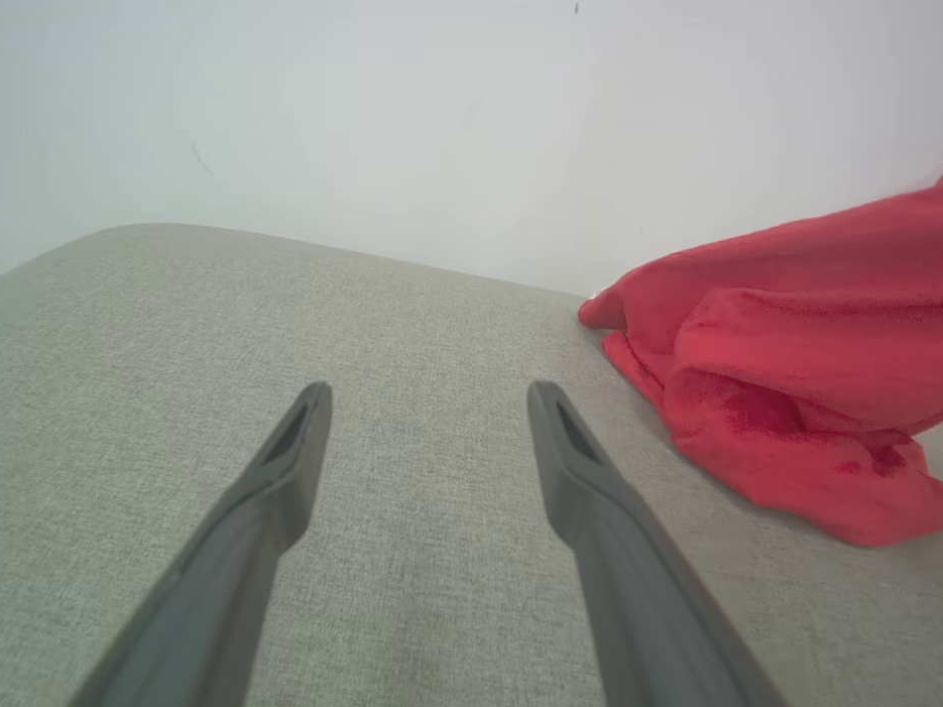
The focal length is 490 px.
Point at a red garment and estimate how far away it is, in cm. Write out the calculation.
Position in the image: (815, 334)
Opposite edges: (823, 217), (932, 532)
Apparent span = sqrt((932 - 823)**2 + (532 - 217)**2) = 333 px
Real span ~ 16.0 cm
Depth = focal length * real span / apparent span = 490 * 16.0 / 333 = 23.5 cm
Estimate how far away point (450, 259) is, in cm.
63.4
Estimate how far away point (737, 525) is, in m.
0.238
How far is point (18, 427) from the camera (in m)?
0.219
